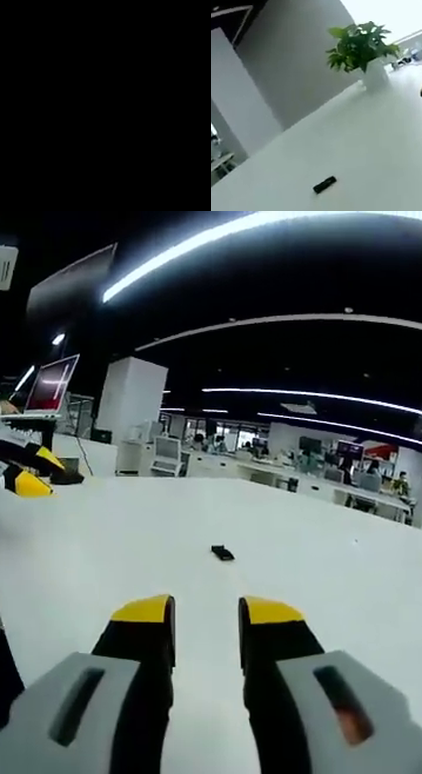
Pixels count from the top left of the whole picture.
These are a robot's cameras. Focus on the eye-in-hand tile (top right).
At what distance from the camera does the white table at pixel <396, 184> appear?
24.4 centimeters

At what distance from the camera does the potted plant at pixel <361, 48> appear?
101.5 centimeters

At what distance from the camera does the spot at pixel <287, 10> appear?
300.3 centimeters

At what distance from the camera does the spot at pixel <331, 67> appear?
117.8 centimeters

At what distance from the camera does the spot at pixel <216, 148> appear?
393.6 centimeters

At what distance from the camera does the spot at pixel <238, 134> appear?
296.0 centimeters

